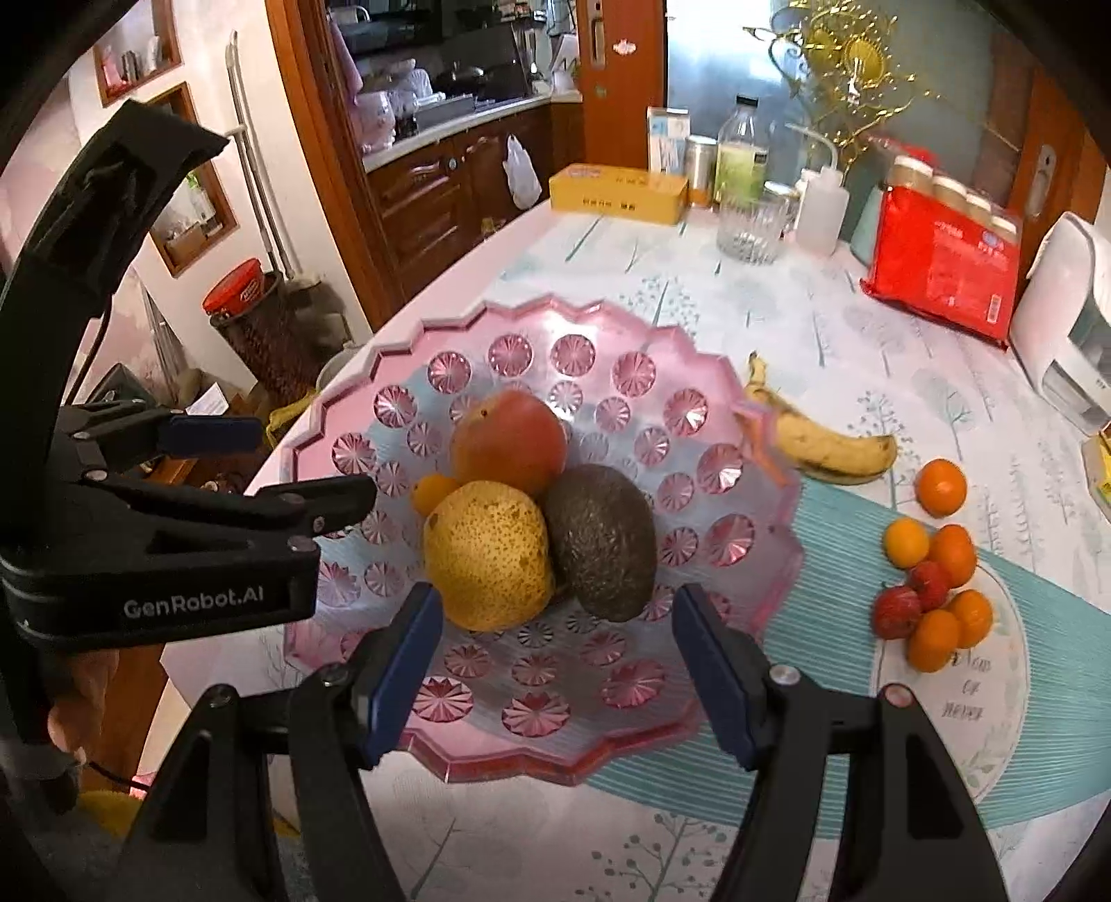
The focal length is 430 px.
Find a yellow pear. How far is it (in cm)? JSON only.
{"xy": [487, 556], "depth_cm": 17.3}
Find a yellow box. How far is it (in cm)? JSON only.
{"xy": [619, 189], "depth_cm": 46.7}
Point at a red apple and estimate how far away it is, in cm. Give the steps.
Pixel: (511, 438)
Opposite edges: (455, 430), (567, 450)
Apparent size = sqrt((567 - 455)^2 + (450 - 430)^2) = 114 px
Actual size ≈ 6.4 cm
Distance = focal length * actual size / apparent size = 430 * 6.4 / 114 = 24.1 cm
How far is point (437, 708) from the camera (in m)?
0.158
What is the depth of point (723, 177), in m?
0.449
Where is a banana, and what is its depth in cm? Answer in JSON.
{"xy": [827, 445], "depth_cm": 24.3}
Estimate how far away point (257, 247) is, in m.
0.939
